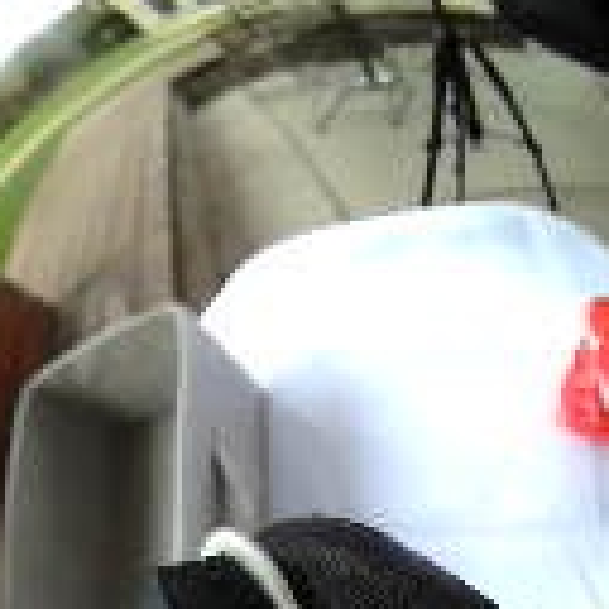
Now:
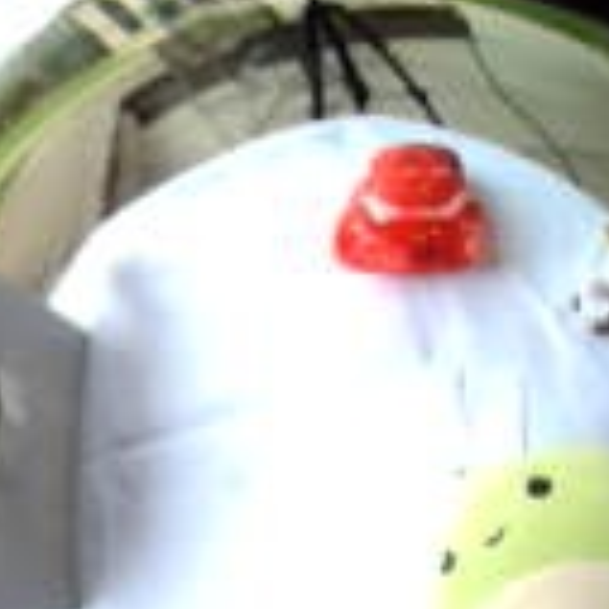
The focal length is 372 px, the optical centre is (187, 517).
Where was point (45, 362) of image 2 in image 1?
[248, 435]
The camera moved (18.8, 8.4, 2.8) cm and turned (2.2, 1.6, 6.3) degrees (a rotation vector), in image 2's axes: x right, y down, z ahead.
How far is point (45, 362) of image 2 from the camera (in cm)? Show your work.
In image 1: (248, 435)
Lens distortion: too large to triangulate
Depth by eye ≈ 34.7 cm
